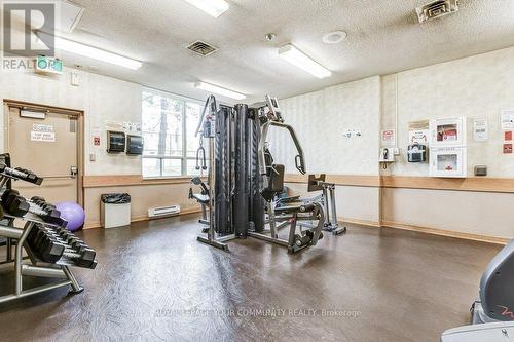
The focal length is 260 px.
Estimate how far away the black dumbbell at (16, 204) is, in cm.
218.8
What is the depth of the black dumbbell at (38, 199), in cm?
285.2
